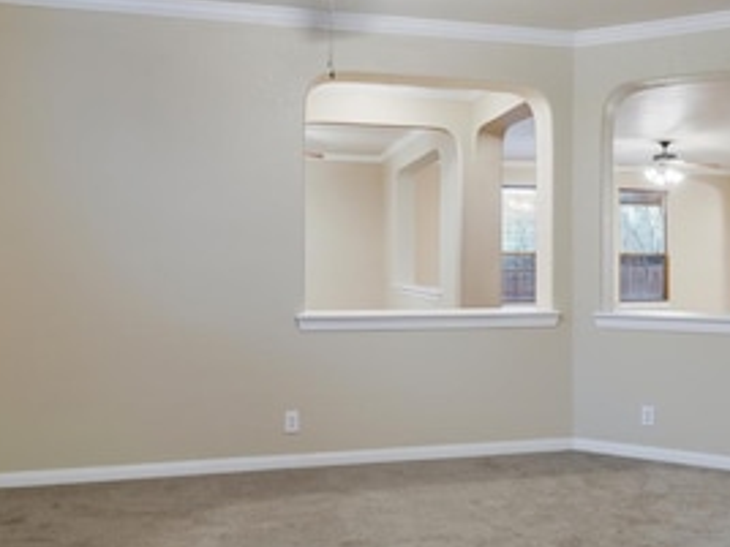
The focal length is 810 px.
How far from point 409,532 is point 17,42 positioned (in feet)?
10.0

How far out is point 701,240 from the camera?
464 inches

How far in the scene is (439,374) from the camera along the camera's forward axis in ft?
15.3

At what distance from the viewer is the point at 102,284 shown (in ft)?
14.2

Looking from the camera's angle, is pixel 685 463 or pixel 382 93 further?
pixel 382 93

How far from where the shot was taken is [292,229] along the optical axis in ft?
14.7

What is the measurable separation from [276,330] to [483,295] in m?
2.42

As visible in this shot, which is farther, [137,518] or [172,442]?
[172,442]

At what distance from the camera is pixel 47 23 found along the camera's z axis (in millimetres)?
4254

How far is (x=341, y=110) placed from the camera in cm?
613

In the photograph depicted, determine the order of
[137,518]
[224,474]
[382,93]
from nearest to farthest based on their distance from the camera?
[137,518], [224,474], [382,93]

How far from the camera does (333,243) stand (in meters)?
10.6

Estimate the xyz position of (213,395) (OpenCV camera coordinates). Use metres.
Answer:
(-0.78, 0.65, 4.45)

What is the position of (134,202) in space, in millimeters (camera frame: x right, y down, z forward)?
(-1169, -369, 4356)

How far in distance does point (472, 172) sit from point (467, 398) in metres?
2.34

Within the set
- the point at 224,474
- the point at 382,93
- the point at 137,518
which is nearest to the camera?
the point at 137,518

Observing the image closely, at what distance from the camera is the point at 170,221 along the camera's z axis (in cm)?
439

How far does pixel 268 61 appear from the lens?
176 inches

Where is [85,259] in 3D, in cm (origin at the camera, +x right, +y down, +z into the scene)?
(-140, -7, 432)

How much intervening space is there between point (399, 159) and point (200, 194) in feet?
17.8

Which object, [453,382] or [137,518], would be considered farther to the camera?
[453,382]

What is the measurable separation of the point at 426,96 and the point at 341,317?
2504mm

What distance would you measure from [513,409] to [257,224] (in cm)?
181
